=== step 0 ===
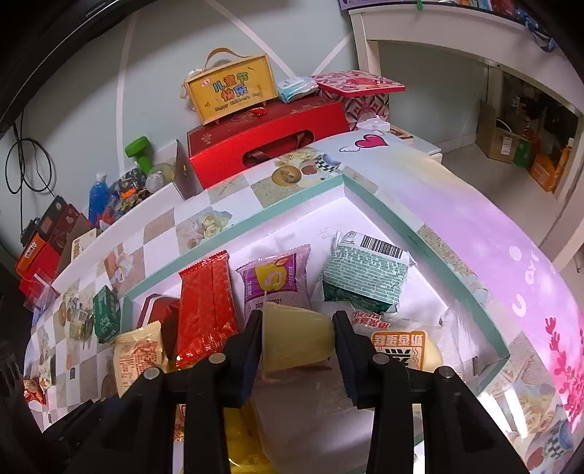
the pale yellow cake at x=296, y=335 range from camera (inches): 4.0
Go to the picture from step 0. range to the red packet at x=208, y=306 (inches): 7.0
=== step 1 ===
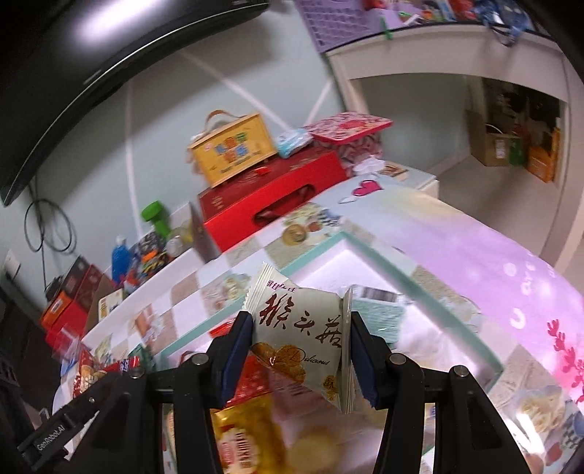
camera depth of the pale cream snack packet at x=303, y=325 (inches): 4.4
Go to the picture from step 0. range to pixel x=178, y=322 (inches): 6.8
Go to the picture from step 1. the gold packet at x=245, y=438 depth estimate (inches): 5.0
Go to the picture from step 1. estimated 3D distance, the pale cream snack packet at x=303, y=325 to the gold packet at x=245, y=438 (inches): 4.4
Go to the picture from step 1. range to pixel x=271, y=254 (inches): 13.3
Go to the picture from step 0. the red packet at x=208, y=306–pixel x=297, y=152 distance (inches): 10.9
